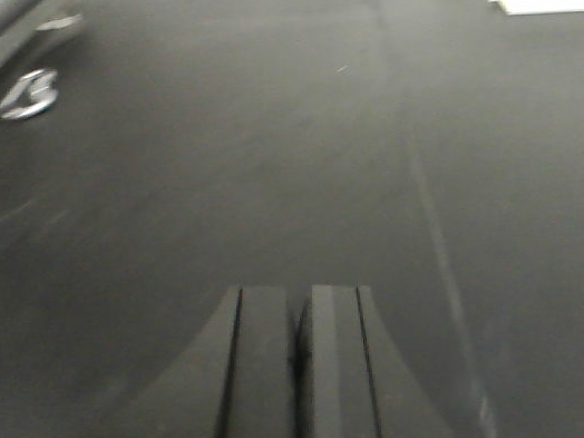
The spot at 337,255 appears at a camera distance of 33.8 cm.
When the spot at 124,28 and the spot at 350,261 are compared by distance to the camera, the closer is the spot at 350,261.
Of the pair the spot at 333,174 and the spot at 446,372, the one farther out is the spot at 333,174.
The spot at 106,123 lies at roughly 49.7 cm from the camera.
Straight-line distance, the spot at 350,261 to the spot at 333,174: 9.7 cm.
